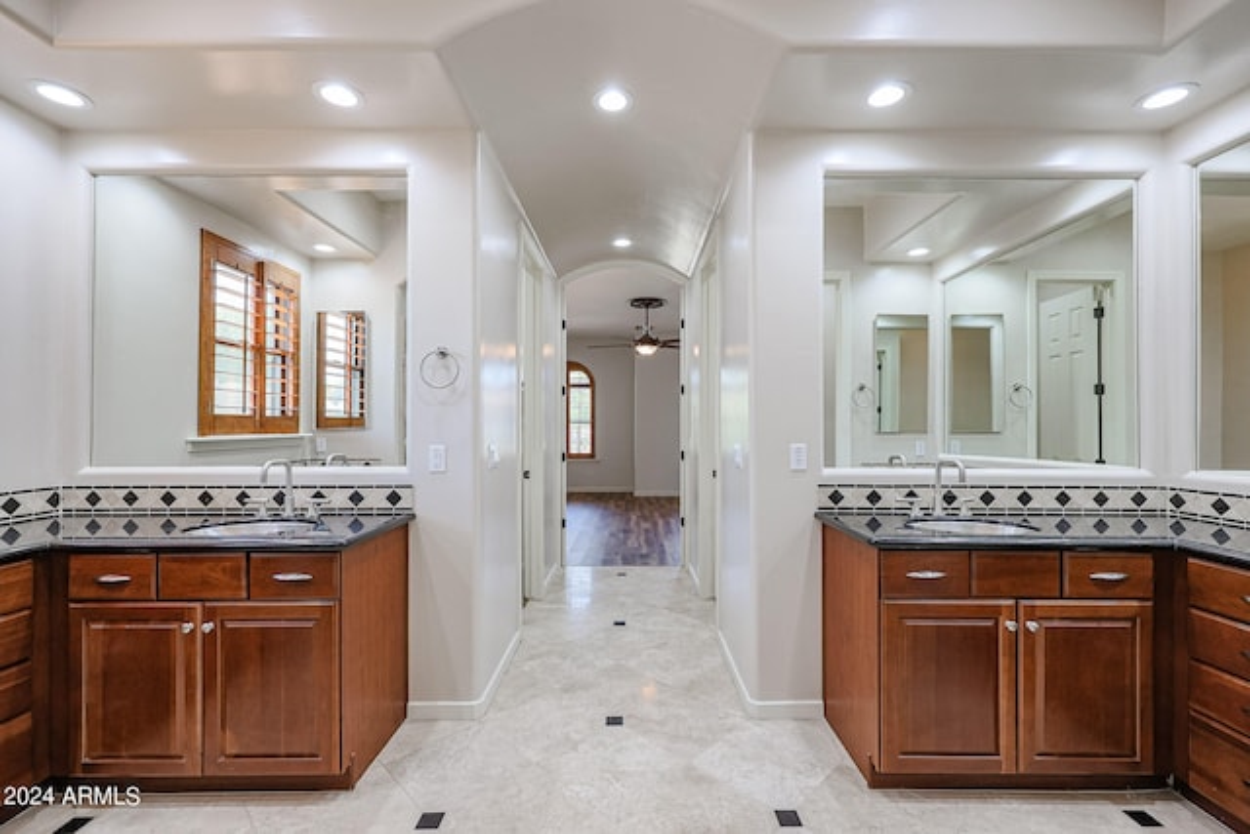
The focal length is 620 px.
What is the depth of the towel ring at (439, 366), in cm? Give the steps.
Endpoints: (439, 346), (439, 390)
Actual size ≈ 18.7 cm
Size in the image = 390 - 346 = 44 px
Depth = focal length * actual size / size in the image = 620 * 18.7 / 44 = 263.5 cm
